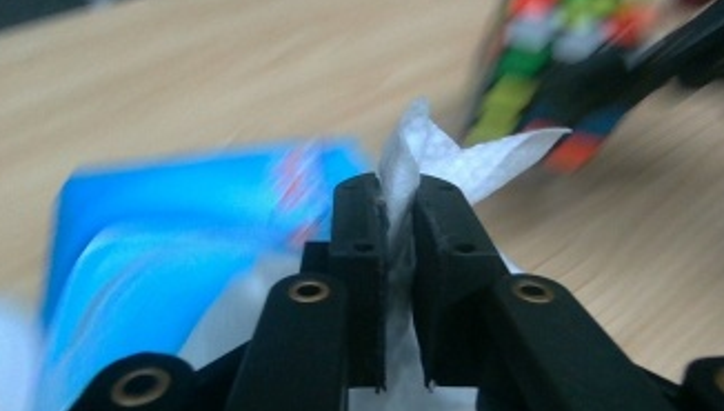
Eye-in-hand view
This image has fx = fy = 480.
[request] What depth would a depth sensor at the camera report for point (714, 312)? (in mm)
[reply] 222 millimeters
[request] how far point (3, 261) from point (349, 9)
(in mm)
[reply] 282 millimeters
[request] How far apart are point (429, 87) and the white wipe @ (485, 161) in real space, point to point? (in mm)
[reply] 203 millimeters
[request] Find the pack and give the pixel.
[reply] (167, 234)
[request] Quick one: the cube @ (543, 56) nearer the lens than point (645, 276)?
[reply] yes
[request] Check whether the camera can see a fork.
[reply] no
